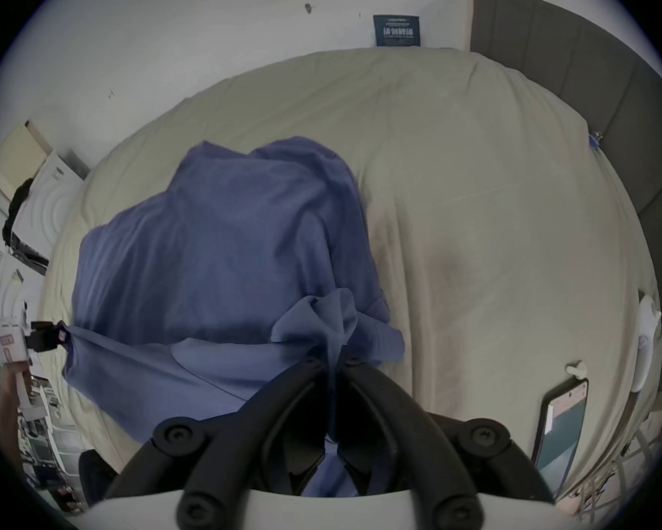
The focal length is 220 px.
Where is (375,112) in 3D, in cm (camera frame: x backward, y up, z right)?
(-25.3, 21.8, 6.4)

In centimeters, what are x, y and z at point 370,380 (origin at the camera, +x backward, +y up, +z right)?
(-7.3, -4.4, 1.5)

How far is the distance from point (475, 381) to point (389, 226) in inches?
6.01

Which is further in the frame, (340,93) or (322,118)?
(340,93)

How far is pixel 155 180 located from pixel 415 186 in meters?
0.44

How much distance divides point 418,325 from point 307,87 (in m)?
0.45

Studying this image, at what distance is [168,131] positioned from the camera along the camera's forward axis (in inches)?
16.31

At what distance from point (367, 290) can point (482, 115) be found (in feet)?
1.08

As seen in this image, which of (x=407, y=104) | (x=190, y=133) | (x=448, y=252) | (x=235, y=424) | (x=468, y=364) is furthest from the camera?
(x=190, y=133)

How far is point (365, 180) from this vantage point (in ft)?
0.69

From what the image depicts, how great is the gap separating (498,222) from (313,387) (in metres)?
0.21

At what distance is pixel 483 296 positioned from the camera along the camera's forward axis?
0.498ft

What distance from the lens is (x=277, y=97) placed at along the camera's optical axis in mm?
334

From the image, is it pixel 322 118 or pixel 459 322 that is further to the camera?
pixel 322 118

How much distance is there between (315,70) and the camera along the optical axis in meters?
0.39

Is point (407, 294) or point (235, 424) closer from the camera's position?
point (235, 424)

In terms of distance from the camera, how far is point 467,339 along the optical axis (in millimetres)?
144

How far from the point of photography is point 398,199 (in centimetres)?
19.5

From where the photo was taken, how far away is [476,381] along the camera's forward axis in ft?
0.43

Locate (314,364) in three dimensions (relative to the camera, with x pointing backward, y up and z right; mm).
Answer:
(-87, -43, -7)

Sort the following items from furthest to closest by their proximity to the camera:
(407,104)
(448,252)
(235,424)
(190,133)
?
(190,133), (407,104), (448,252), (235,424)

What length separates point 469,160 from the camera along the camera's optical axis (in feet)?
0.65

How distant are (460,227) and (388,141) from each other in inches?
5.28
